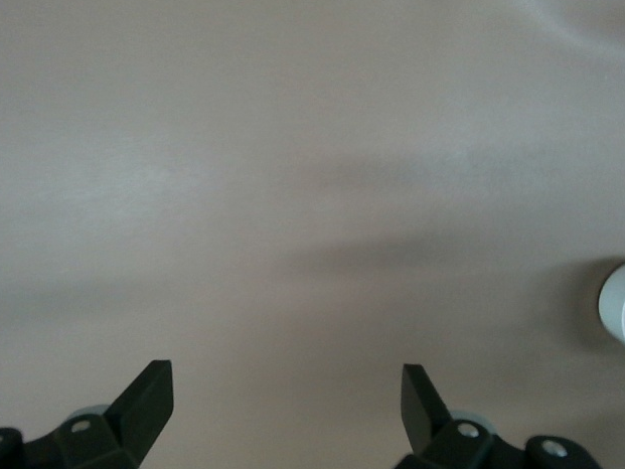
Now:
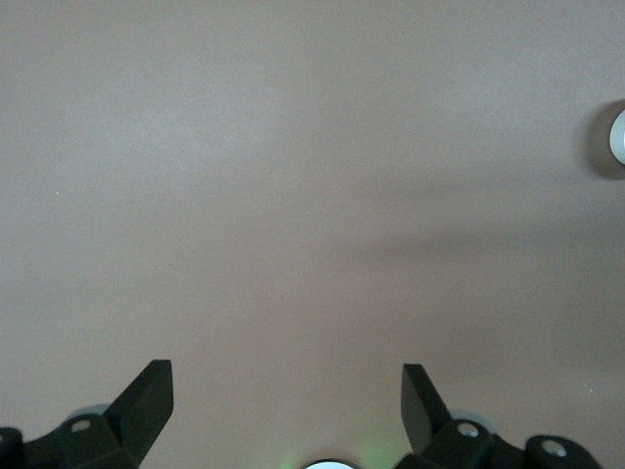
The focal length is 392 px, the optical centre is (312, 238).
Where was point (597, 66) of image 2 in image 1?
[582, 217]
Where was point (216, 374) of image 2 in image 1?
out of view
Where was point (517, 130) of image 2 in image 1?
[487, 295]
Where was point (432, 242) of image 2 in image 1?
[377, 441]
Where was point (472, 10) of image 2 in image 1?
[427, 143]
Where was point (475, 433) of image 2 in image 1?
on the gripper
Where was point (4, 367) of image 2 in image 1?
out of view
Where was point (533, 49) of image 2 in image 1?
[506, 194]
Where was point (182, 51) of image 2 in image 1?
[6, 188]
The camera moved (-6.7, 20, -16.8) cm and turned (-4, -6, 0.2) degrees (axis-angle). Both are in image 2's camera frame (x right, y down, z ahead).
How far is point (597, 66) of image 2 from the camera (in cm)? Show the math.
Match in image 1: (582, 217)
Lens distortion: small
Without the rotation = (582, 217) rotated by (4, 6, -0.2) degrees = (649, 185)
Disparity in y = 185 − 66 = 119 px
Pixels from centre = 185 − 238 = -53 px
Depth = (focal length × move down − pixels from centre × move ahead) ÷ disparity = (392 × 20 − (-53) × (-16.8)) ÷ 119 = (7840 − 890.4) ÷ 119 = 6949.6 ÷ 119 = 58.4 cm
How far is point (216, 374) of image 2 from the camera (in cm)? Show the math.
Match in image 1: out of view, so can't triangulate
Estimated depth ≈ 67.2 cm
